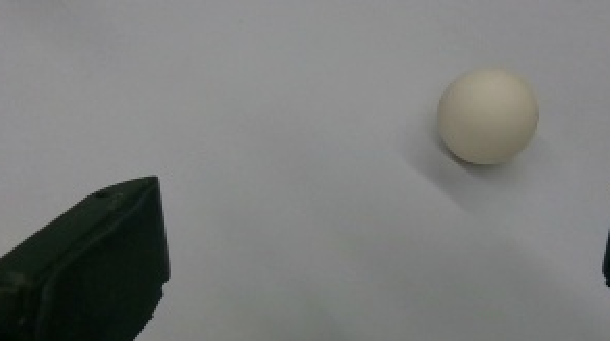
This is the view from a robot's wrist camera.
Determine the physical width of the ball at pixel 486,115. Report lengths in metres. About 0.038 metres across.
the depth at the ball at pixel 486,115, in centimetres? Roughly 17.2 centimetres.
